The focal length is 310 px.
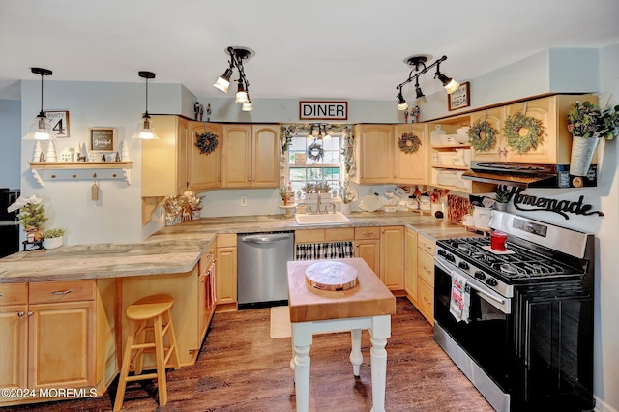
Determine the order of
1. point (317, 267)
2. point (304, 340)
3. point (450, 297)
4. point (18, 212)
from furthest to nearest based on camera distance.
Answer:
point (18, 212) → point (450, 297) → point (317, 267) → point (304, 340)

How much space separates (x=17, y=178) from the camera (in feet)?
10.7

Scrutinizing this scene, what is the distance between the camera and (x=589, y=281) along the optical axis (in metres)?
2.04

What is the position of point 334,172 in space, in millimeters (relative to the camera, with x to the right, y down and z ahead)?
(351, -474, 4434)

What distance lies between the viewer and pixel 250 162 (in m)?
3.84

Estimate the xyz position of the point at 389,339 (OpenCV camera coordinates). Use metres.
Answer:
(0.75, 1.26, 2.93)

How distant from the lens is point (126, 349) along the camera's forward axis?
2.12 metres

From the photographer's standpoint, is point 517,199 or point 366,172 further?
point 366,172

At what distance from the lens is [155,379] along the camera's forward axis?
242cm

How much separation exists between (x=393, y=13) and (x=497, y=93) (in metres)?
1.43

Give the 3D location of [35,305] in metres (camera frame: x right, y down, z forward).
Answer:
(-1.85, 0.67, 2.10)

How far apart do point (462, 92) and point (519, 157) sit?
90cm

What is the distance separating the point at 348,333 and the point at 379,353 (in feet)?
4.06

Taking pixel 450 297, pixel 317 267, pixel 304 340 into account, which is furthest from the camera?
pixel 450 297

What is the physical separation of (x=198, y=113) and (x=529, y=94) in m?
3.11

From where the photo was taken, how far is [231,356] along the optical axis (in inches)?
107

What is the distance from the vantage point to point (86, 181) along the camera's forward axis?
2.82m

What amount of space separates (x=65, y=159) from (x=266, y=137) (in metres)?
2.01

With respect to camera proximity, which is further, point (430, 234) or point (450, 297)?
point (430, 234)

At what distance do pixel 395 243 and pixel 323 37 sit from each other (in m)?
2.50

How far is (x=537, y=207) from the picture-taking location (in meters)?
2.53

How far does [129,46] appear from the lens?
2100 mm
